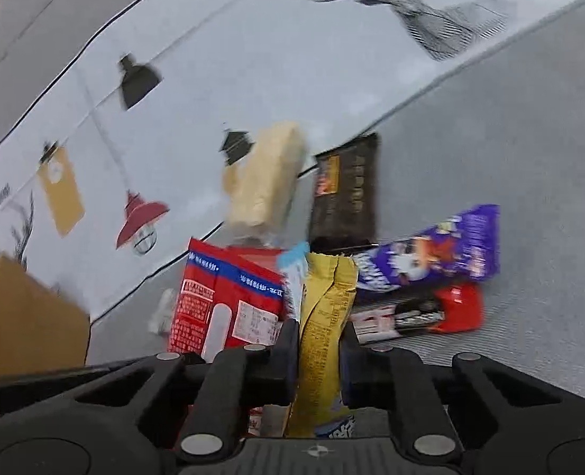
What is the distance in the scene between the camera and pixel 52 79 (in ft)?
1.456

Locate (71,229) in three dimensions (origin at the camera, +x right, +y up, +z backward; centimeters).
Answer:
(-27.8, 1.1, -44.5)

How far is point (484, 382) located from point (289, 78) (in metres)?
0.359

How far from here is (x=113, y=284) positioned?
1.336 ft

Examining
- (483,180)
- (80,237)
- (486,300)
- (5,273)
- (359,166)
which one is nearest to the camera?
(486,300)

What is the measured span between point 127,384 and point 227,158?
328 millimetres

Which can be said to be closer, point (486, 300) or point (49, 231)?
point (486, 300)

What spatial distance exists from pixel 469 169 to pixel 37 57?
571mm

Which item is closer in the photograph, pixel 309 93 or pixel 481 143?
pixel 481 143

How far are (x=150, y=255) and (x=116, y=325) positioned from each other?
81 millimetres

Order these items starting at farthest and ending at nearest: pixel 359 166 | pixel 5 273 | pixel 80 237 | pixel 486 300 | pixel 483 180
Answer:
pixel 80 237 > pixel 5 273 > pixel 359 166 > pixel 483 180 > pixel 486 300

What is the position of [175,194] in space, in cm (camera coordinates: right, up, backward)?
(-12.2, 4.5, -40.2)

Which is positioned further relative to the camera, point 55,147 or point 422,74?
point 55,147

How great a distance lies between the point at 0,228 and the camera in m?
0.483

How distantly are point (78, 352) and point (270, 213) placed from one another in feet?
0.875

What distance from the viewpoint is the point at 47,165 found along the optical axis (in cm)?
45.6

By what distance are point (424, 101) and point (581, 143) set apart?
14.2 cm

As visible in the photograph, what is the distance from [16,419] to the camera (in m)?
0.055

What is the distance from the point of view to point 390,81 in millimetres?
340

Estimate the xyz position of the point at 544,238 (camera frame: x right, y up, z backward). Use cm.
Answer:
(12.9, 0.0, -17.5)

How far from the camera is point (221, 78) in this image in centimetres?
39.5

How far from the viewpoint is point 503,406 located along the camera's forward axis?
0.063 meters

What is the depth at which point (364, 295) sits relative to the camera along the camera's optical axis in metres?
0.205
